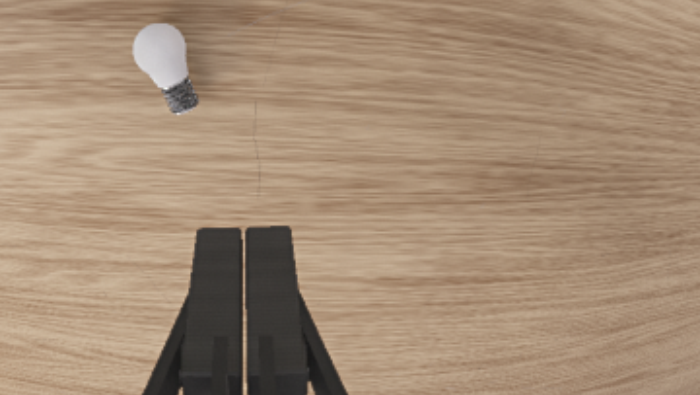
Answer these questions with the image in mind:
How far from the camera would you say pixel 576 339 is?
37.8 centimetres

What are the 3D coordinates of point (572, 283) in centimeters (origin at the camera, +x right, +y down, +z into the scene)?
(16.0, 6.3, 33.5)

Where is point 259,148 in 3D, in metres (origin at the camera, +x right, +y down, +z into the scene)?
(-0.043, -0.023, 0.235)

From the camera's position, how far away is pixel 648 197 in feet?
1.000

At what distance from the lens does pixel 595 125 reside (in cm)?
26.3

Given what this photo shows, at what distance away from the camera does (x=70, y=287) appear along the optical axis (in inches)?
10.43

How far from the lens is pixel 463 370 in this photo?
0.368m

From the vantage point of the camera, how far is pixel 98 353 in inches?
11.83

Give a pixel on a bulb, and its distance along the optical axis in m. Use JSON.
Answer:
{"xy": [166, 65], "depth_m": 0.184}

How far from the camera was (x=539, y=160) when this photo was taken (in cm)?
26.8

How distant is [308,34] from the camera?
0.208 meters
